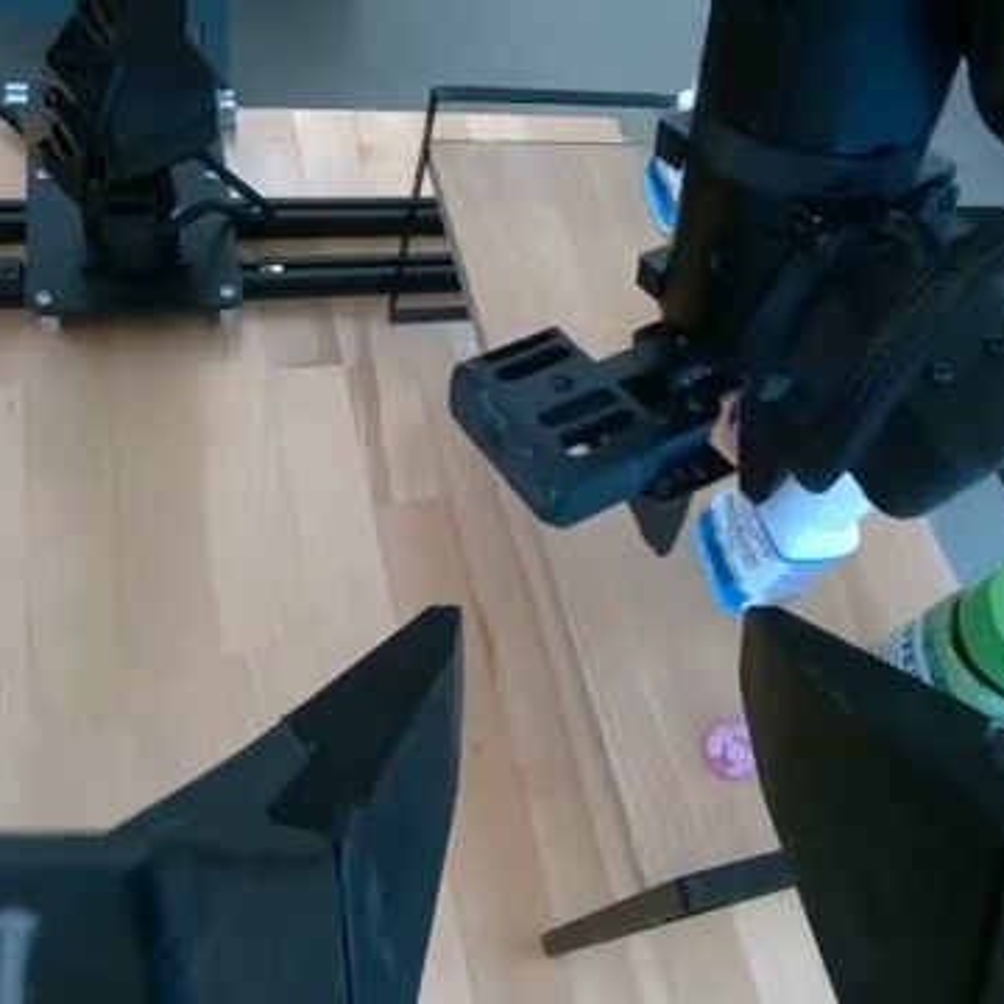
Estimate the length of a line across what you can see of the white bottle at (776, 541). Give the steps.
True span ≈ 6.7 cm
Edge pixels: (703, 560), (860, 521)
Span in pixels = sqrt((860 - 703)^2 + (560 - 521)^2) = 162 px
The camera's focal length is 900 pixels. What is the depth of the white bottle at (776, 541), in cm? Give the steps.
Distance = focal length * true span / span in pixels = 900 * 6.7 / 162 = 37.2 cm
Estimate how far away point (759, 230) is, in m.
0.217
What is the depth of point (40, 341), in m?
0.552
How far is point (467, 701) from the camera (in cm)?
49.4
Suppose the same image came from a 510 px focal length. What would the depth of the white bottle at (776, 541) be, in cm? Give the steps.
Distance = focal length * true span / span in pixels = 510 * 6.7 / 162 = 21.1 cm
